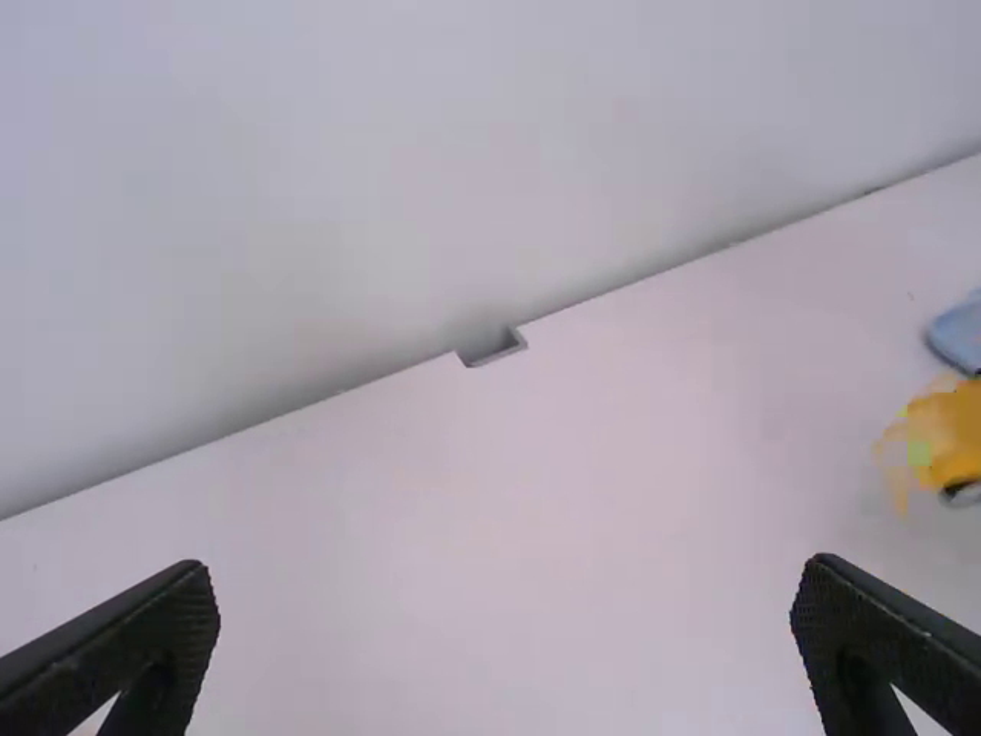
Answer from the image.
How far do the fingertips need to slide left or right to match up with the yellow taxi at [949, 434]? Use a full sentence. Relative to the jaws, the side-to-side position of the yellow taxi at [949, 434] is 244 mm to the right.
Tell me how far into the scene the yellow taxi at [949, 434] sits, measured from the camera. Use a full sentence. From the look of it, the yellow taxi at [949, 434] is 325 mm from the camera.
